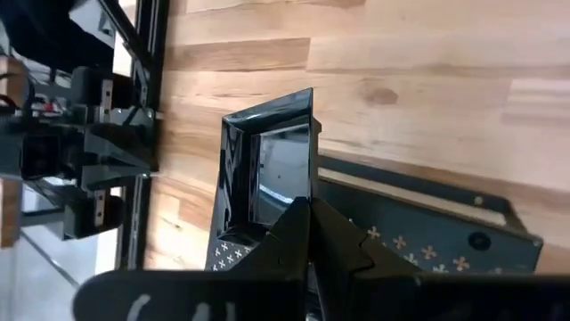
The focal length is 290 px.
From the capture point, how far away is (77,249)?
265.2 centimetres

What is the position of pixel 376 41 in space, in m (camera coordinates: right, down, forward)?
(0.098, -0.135, 0.318)

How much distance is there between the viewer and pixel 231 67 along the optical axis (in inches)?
17.44

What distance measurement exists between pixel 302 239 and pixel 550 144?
0.897 feet

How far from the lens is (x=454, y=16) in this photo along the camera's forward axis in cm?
27.5

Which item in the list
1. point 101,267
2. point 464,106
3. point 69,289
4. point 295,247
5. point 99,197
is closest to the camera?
point 295,247

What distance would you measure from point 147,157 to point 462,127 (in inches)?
13.04

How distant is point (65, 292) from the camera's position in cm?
273.3

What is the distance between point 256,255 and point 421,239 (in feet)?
0.44

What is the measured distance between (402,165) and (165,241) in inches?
17.39

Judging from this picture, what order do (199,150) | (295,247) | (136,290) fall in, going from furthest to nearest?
(199,150) → (295,247) → (136,290)

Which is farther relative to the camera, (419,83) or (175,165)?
(175,165)

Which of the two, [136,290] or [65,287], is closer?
[136,290]

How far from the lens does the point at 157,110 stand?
1.793 ft

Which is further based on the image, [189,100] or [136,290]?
[189,100]

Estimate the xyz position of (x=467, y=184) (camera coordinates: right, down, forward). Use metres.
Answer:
(0.169, 0.020, 0.270)

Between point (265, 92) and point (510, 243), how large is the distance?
0.33 m

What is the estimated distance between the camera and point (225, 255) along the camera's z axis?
252 mm

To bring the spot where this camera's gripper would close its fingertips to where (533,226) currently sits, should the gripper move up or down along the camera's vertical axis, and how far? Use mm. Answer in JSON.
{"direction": "down", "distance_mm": 34}

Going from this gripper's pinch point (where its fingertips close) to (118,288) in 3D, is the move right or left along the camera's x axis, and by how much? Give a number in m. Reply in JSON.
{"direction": "left", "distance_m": 0.030}

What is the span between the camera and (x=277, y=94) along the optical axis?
1.291 ft

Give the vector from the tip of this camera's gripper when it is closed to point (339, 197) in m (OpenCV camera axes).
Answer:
(0.025, 0.004, 0.083)

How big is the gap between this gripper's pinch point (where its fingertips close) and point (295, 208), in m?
0.02

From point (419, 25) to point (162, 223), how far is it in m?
0.51

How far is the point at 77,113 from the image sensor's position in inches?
12.37

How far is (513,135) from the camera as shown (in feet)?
0.82

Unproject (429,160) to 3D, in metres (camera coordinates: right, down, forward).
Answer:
(0.143, -0.003, 0.288)
